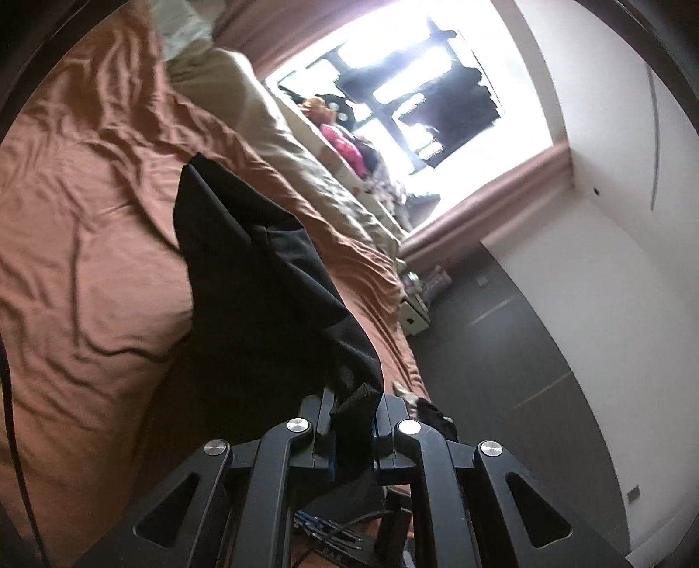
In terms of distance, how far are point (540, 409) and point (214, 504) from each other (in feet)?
5.839

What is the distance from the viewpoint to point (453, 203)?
179.4 cm

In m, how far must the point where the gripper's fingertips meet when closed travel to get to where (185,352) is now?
0.276

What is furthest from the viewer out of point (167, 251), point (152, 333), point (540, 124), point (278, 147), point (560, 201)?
point (560, 201)

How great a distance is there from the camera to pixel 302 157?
0.993 meters

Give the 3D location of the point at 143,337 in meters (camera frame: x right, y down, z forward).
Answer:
(-0.258, 0.046, 0.256)

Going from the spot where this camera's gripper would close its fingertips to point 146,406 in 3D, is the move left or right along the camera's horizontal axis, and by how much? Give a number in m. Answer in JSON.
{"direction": "left", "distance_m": 0.223}

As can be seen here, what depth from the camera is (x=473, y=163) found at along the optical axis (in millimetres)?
1851

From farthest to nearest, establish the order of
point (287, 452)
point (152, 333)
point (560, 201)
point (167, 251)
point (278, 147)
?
point (560, 201)
point (278, 147)
point (167, 251)
point (152, 333)
point (287, 452)

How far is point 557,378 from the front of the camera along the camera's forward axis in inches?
48.95

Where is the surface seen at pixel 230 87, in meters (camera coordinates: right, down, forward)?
(-0.418, -0.736, 0.638)

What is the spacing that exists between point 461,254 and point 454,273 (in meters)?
0.161

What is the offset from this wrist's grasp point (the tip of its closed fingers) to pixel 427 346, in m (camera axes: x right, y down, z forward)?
(0.556, 0.305, 1.759)

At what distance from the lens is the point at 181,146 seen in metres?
0.499

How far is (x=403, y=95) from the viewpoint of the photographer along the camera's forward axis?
4.915ft

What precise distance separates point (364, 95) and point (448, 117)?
2.146 ft

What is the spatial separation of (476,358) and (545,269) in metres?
0.857

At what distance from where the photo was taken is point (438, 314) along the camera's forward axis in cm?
196.1

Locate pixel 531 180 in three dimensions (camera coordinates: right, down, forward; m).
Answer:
(1.328, -0.884, 1.504)

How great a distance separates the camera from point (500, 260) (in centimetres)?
185.5

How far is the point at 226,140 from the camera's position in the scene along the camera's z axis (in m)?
0.636

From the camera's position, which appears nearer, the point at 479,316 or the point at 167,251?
the point at 167,251

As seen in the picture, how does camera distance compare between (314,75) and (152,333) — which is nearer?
(152,333)

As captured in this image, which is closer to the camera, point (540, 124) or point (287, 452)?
point (287, 452)

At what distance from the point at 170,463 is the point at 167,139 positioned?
2.247 feet

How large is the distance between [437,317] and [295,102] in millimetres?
1873

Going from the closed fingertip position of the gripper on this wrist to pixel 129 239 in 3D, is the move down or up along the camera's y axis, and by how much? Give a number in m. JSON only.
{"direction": "up", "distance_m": 0.130}
